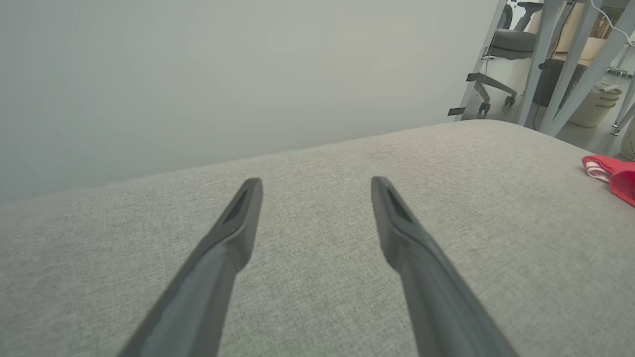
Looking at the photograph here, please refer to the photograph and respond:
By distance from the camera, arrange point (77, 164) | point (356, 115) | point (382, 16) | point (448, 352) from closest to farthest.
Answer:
point (448, 352) → point (77, 164) → point (382, 16) → point (356, 115)

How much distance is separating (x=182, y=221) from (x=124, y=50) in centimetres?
31.3

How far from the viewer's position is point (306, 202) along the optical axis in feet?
0.757

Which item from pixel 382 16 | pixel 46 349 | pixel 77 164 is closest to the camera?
pixel 46 349

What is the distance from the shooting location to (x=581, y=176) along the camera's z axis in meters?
0.338

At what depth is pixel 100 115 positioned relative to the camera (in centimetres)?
38.8

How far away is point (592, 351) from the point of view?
15.1 cm

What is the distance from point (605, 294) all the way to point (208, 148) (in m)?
0.519

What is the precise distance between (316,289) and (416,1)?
0.577 metres

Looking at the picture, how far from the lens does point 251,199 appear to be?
0.296 ft

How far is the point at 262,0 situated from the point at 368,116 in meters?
0.331

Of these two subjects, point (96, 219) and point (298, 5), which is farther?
point (298, 5)

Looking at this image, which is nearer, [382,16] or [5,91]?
[5,91]

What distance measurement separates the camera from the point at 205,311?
0.060 meters

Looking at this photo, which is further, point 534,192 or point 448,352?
point 534,192

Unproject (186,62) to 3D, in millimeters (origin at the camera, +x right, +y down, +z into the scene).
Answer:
(-199, -177, 402)

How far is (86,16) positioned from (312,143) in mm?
420

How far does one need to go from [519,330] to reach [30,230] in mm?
316

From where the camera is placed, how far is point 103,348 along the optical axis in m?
0.121

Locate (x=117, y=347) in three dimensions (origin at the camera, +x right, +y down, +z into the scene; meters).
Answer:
(-0.094, 0.079, 0.123)

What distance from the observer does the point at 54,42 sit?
317 millimetres

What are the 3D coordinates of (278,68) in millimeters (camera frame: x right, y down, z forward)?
(-68, -194, 472)

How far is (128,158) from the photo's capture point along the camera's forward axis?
439 millimetres
